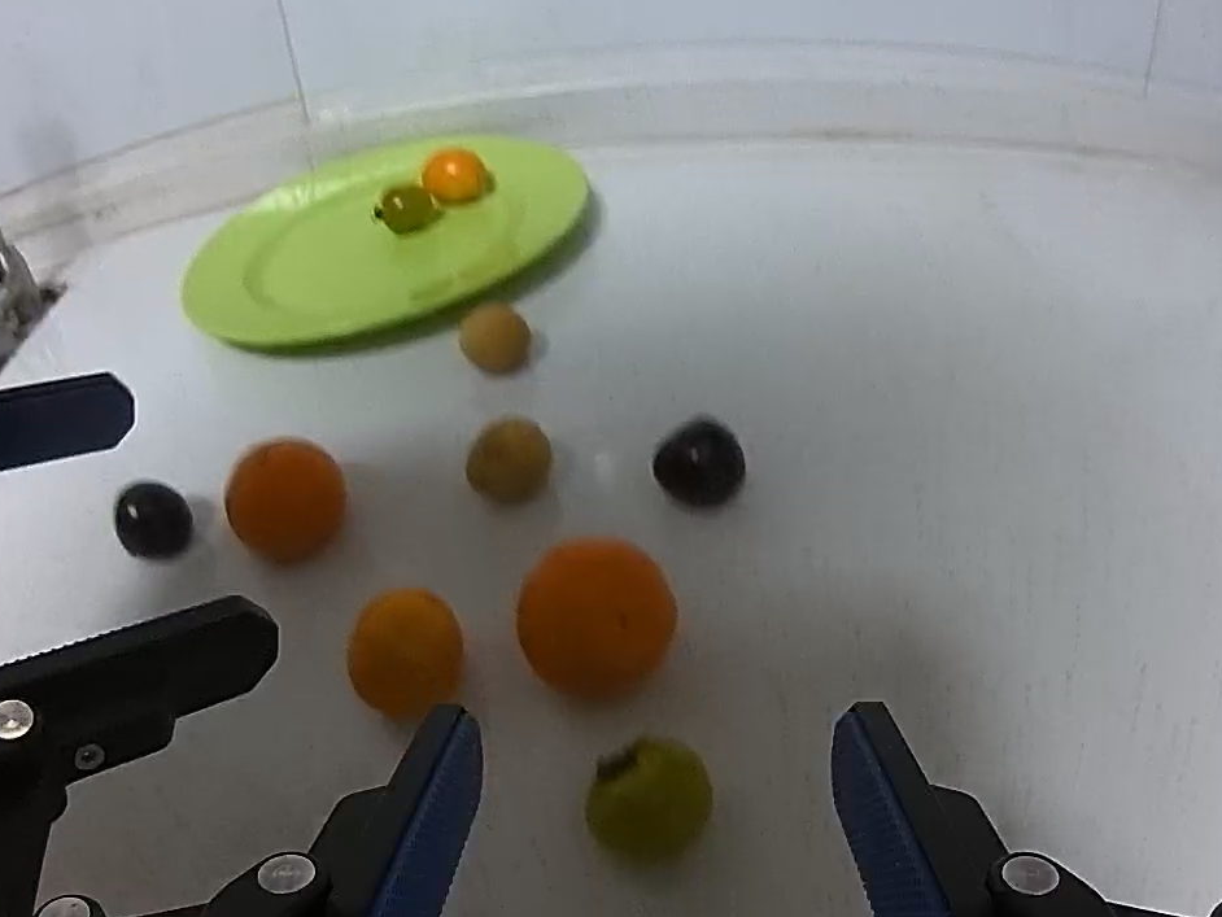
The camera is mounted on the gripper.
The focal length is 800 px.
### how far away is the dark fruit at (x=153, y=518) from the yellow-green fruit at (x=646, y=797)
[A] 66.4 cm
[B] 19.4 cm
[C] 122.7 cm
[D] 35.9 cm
B

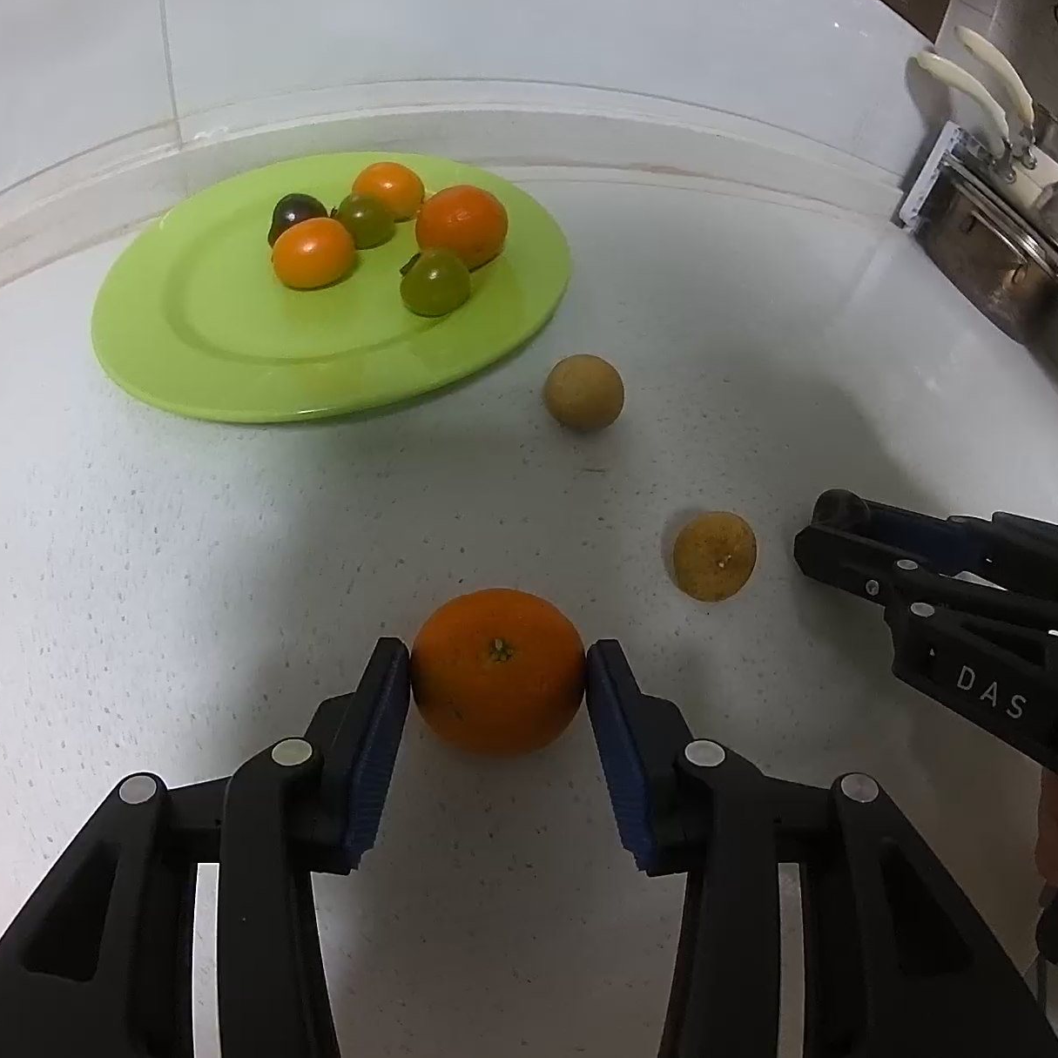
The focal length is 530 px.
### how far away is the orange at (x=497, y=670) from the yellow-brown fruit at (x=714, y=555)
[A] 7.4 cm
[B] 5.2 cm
A

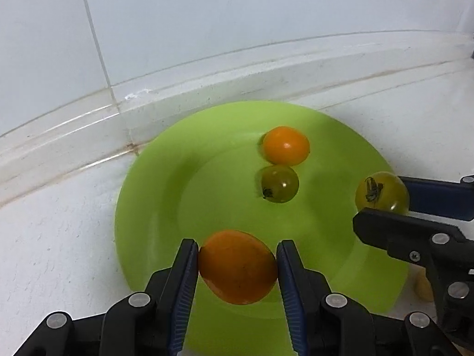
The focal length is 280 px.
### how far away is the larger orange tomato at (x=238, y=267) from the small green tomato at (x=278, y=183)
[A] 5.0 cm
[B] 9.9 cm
B

